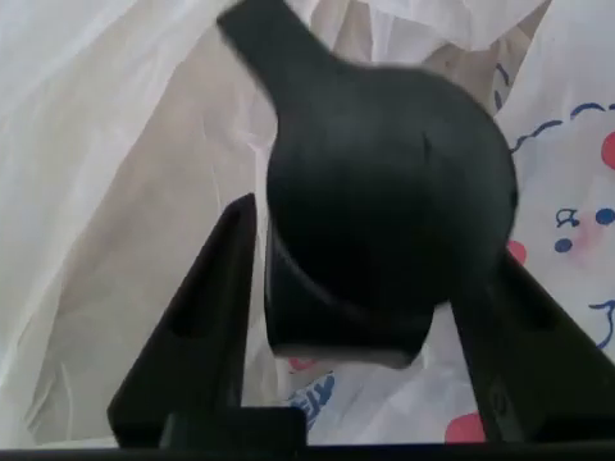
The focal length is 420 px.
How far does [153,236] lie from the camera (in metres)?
0.204

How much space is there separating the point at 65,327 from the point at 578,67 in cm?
22.6

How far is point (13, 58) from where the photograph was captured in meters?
0.142

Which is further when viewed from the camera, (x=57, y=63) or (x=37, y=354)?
(x=37, y=354)

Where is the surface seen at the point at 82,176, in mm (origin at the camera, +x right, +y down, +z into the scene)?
(-99, -24, 184)

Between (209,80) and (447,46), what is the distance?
111 millimetres

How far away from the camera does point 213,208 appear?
201mm

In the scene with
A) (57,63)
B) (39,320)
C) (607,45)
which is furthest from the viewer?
(39,320)

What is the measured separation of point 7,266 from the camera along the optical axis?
6.83 inches

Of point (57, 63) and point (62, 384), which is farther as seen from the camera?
point (62, 384)

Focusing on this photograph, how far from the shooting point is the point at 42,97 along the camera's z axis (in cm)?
15.6

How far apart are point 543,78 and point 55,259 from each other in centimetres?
20.6

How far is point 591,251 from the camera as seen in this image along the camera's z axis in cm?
11.1

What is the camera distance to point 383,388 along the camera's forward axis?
12.7 centimetres

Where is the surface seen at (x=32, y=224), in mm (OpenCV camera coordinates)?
(-115, -2, 176)

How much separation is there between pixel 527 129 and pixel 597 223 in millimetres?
37

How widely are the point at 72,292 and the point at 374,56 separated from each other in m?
0.183

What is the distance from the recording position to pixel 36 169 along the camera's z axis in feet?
0.548

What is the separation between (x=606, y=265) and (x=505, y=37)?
0.365 feet

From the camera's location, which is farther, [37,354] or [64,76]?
[37,354]

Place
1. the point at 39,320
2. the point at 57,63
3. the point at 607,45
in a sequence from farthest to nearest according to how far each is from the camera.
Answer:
the point at 39,320
the point at 57,63
the point at 607,45

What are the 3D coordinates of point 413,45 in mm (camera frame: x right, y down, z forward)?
(49, -86, 194)

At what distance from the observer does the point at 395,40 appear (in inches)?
7.77
